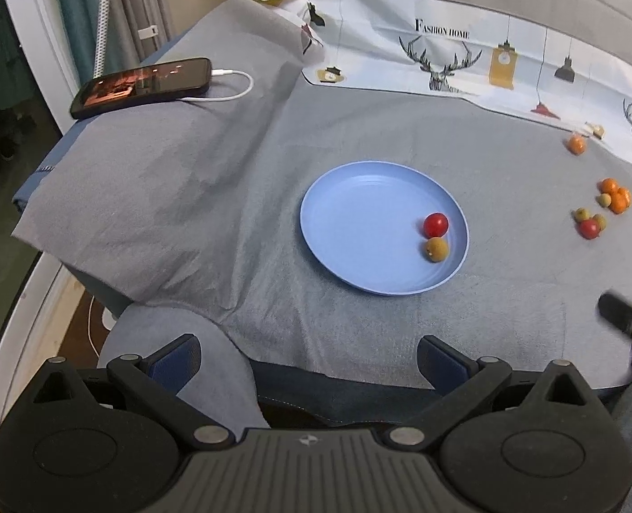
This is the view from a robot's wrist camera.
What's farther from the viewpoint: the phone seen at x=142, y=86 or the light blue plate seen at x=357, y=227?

The light blue plate is the more distant one.

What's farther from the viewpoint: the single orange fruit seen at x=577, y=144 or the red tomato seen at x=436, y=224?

The single orange fruit is the more distant one.

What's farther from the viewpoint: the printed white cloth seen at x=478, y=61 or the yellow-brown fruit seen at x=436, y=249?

The printed white cloth is the more distant one.

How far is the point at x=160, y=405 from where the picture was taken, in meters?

Estimated at 0.067 meters.

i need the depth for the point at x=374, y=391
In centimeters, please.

Roughly 30.9 centimeters.

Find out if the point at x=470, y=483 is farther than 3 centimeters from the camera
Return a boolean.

True

